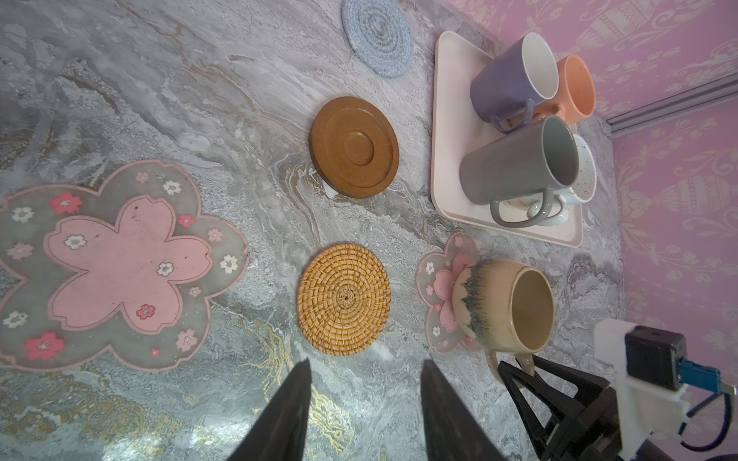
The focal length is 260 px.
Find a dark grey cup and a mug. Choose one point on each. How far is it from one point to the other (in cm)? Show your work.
Dark grey cup: pixel (529, 162), depth ≈ 29.3 cm
Mug: pixel (516, 82), depth ≈ 34.8 cm
Offset across the image ≈ 11.4 cm
Depth offset = 34.8 - 29.3 = 5.5 cm
Distance = √(offset across the image² + depth offset²) = √(11.4² + 5.5²) = 12.7 cm
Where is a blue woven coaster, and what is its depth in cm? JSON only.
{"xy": [375, 23], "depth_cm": 33.3}
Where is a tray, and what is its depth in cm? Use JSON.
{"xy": [462, 133], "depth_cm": 39.3}
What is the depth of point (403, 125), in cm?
34.4
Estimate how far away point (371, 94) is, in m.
0.325
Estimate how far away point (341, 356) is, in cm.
27.0
